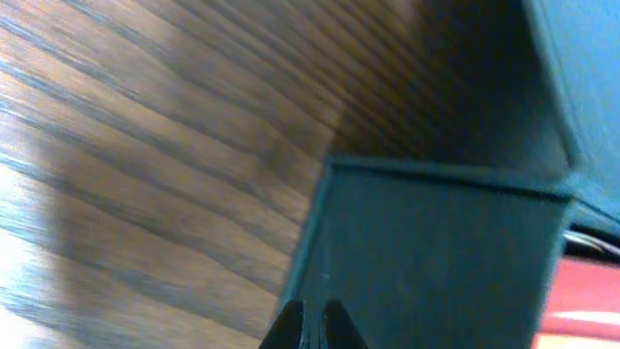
- Which one is more in the foreground, the spot at column 111, row 68 or the spot at column 434, row 90?
- The spot at column 111, row 68
- Which one is more in the foreground, the spot at column 354, row 255 or the spot at column 384, row 32?
- The spot at column 354, row 255
- Range to the spot at column 247, row 172 (centimeters)? Round it.
- 13 cm
- Is the spot at column 340, row 257 less than 30 cm from the camera?
- Yes
- dist the spot at column 247, row 172 to the spot at column 384, row 32 (centimeters)? Round it.
- 7 cm
